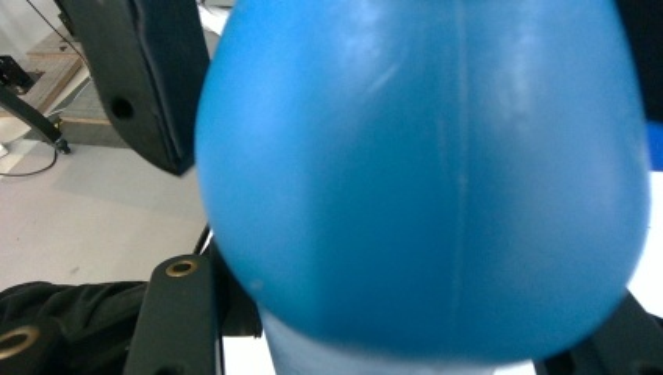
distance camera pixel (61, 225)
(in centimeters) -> 110.4
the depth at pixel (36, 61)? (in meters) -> 1.758
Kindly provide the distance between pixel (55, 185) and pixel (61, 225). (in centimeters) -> 20.7
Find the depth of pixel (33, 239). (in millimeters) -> 1078
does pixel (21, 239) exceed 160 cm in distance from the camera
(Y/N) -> N
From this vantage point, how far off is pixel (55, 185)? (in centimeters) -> 121.6
